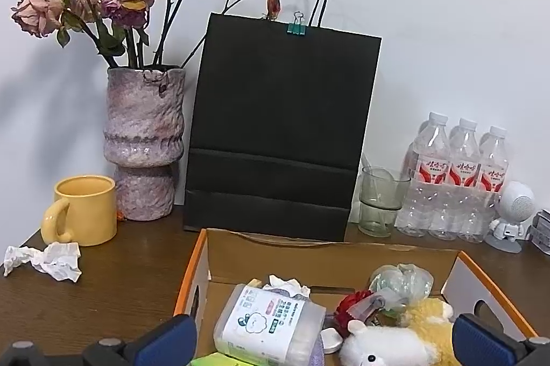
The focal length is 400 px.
the white cotton pack @ <268, 330> width (real): 3.2 inches
closest to lens, the black paper bag @ <280, 114> or the plastic bottle @ <427, 160>: the black paper bag
